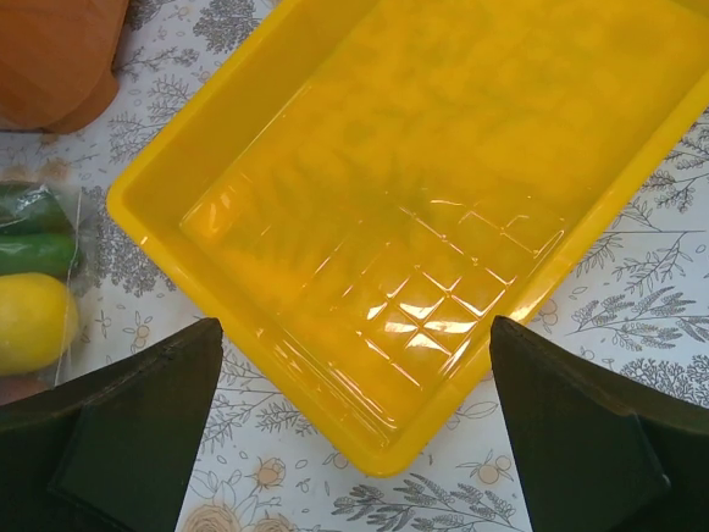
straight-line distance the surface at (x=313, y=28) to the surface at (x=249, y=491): 0.315 metres.
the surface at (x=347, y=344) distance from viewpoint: 0.312 metres.
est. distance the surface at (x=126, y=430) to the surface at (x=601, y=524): 0.087 metres.
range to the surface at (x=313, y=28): 0.337 metres.
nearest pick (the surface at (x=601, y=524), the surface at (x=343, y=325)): The surface at (x=601, y=524).
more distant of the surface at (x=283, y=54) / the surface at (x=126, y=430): The surface at (x=283, y=54).
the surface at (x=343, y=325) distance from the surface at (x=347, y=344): 0.013 metres.
